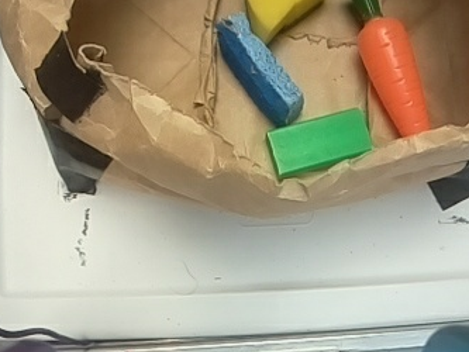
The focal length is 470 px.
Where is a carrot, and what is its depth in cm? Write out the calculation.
Position in the image: (383, 41)
Edges: (373, 82), (416, 68)
Size in pixels = sqrt((416 - 373)^2 + (82 - 68)^2) = 45 px
Real size ≈ 2.6 cm
Distance from the camera = focal length * real size / size in pixels = 470 * 2.6 / 45 = 27.2 cm
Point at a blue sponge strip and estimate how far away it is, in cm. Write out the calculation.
Position in the image: (268, 83)
Edges: (222, 21), (294, 119)
Size in pixels = sqrt((294 - 222)^2 + (119 - 21)^2) = 122 px
Real size ≈ 7.2 cm
Distance from the camera = focal length * real size / size in pixels = 470 * 7.2 / 122 = 27.7 cm
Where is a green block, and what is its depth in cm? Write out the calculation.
Position in the image: (321, 142)
Edges: (271, 155), (368, 130)
Size in pixels = sqrt((368 - 271)^2 + (155 - 130)^2) = 100 px
Real size ≈ 6.2 cm
Distance from the camera = focal length * real size / size in pixels = 470 * 6.2 / 100 = 29.1 cm
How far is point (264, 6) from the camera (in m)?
0.28
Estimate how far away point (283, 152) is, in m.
0.28
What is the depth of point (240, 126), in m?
0.30
